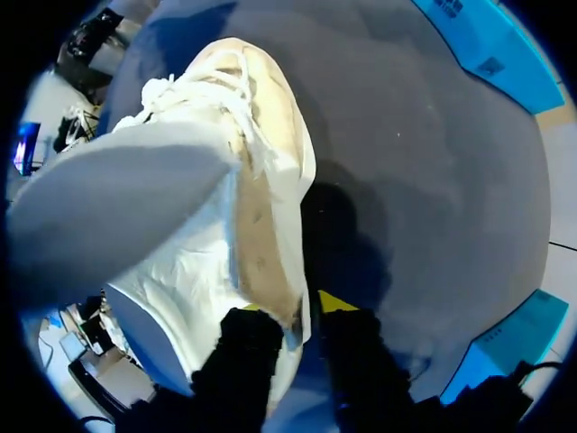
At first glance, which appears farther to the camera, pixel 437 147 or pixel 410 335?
pixel 410 335

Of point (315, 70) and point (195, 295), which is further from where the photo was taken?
point (195, 295)

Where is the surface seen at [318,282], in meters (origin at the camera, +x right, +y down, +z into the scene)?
(0.016, 0.054, 0.163)

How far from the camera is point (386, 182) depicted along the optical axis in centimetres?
15.0

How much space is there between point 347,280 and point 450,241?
11.7 centimetres

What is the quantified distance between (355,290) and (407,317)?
7.5 centimetres

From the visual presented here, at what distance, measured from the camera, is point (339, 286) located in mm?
162

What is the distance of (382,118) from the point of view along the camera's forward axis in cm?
14.4

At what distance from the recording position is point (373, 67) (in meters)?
0.138

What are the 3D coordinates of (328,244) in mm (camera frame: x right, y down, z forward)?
(24, 19, 159)

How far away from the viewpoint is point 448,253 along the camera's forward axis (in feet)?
0.498

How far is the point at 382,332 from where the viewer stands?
0.539ft

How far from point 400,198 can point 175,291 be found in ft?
0.816

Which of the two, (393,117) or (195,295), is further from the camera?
(195,295)

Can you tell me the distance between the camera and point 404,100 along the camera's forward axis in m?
0.140

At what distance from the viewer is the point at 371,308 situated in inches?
6.39

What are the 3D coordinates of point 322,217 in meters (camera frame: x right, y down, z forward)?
(0.018, -0.004, 0.157)

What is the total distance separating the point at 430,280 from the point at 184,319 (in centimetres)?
27.1

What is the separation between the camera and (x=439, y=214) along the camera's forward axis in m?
0.149

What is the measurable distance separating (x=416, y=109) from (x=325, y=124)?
99 millimetres

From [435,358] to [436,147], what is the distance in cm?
27.7
